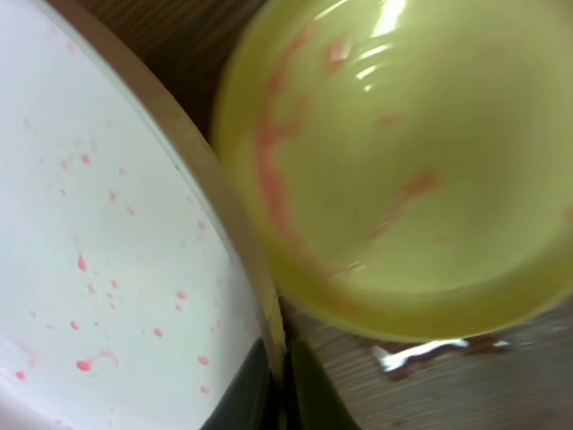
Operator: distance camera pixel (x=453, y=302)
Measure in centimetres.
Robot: It's roughly 21.4 cm from the lens.
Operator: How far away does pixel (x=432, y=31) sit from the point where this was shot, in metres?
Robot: 0.178 m from the camera.
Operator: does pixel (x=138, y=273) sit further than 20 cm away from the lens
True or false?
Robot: False
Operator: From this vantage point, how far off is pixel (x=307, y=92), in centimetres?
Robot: The camera is 20.1 cm from pixel (x=307, y=92).
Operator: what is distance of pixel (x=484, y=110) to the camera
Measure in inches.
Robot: Roughly 7.3 in.
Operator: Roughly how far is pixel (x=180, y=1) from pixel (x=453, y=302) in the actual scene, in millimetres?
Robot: I'd say 206 mm.
